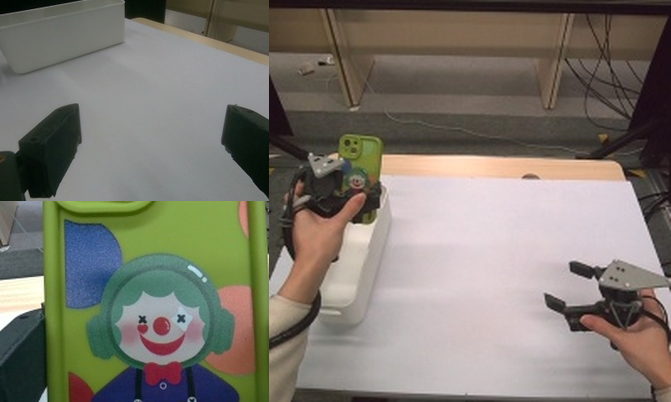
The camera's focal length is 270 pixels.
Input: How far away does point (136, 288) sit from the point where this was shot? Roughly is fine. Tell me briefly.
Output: The distance from the camera to point (136, 288) is 8 centimeters.
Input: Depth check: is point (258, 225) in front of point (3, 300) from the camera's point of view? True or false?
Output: True.
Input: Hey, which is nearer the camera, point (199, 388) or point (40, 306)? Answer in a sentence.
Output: Looking at point (199, 388) and point (40, 306), what sits nearer the lens is point (199, 388).
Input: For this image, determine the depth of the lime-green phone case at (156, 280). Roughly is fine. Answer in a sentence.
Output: The range from the camera to the lime-green phone case at (156, 280) is 8 centimeters.
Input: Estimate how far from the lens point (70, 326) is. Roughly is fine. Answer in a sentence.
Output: From the look of it, point (70, 326) is 8 centimeters from the camera.
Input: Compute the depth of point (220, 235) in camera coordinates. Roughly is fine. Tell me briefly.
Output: In camera coordinates, point (220, 235) has a depth of 9 centimeters.
